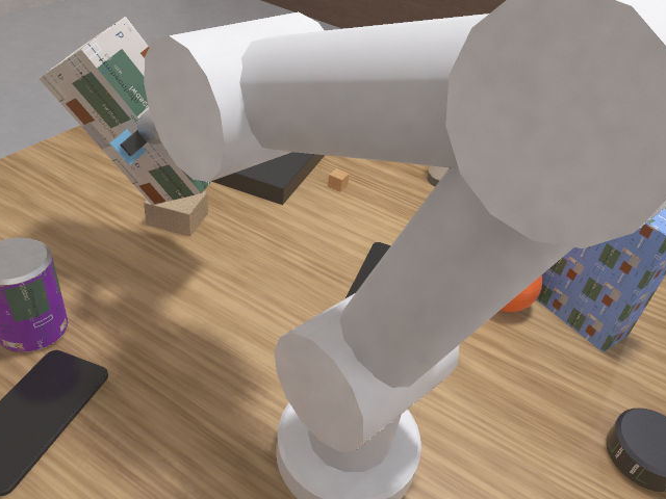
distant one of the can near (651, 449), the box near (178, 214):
the box
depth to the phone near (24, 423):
603 millimetres
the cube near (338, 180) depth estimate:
976 millimetres
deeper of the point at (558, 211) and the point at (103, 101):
the point at (103, 101)
